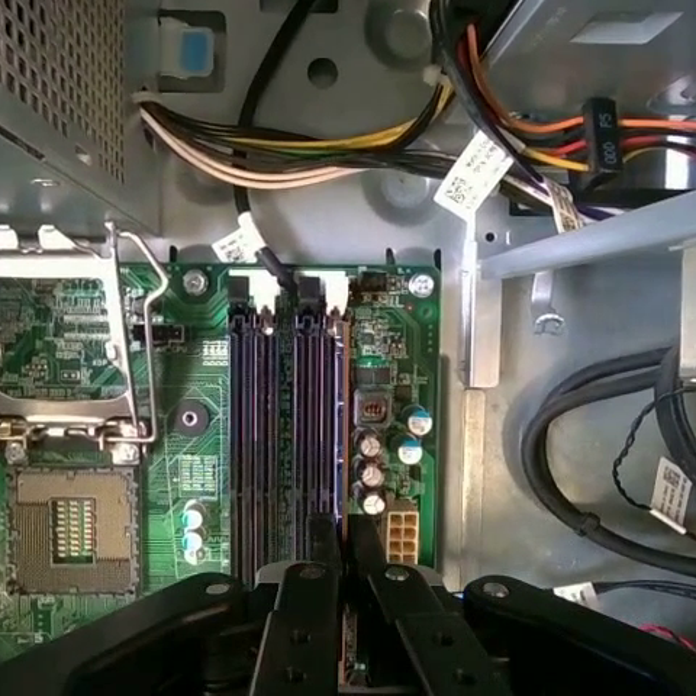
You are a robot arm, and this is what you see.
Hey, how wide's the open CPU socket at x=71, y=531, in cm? 4.0 cm.
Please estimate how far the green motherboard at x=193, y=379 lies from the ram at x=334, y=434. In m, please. 0.048 m.
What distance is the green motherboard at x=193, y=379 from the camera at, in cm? 18.4 cm.
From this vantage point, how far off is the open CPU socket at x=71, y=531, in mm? 185 mm.
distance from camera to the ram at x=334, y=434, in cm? 17.7 cm.
